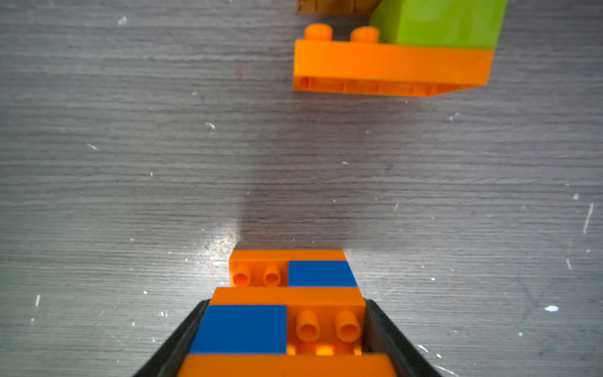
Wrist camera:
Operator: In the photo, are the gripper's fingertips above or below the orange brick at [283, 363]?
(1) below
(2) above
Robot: 2
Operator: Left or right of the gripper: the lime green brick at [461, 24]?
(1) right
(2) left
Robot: 1
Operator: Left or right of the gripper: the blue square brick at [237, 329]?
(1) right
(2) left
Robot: 2
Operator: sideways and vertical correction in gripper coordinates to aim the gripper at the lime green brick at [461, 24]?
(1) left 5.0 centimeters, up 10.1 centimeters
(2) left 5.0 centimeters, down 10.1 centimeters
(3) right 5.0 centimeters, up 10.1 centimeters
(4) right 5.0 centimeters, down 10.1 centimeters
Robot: 3
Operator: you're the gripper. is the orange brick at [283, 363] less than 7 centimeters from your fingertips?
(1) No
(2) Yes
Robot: 2
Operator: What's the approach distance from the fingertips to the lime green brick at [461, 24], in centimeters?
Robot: 1.5 centimeters
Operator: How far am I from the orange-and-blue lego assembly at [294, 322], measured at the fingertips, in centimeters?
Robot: 1.0 centimeters
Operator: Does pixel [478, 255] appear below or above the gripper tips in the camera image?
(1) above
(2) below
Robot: 1
